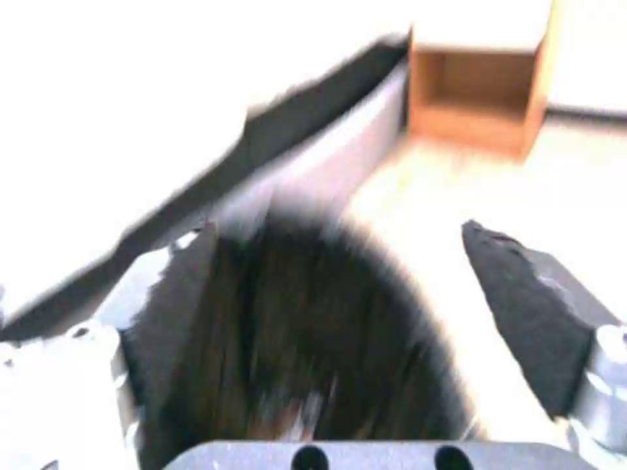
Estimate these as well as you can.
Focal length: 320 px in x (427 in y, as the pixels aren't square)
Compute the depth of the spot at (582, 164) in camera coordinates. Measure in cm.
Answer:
94.7 cm
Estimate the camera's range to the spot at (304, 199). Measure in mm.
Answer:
852 mm
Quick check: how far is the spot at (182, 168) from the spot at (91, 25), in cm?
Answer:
19.9 cm
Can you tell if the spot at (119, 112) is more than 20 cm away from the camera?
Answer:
yes
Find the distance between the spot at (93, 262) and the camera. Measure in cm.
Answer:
52.2 cm
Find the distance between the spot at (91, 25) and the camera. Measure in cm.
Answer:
42.9 cm
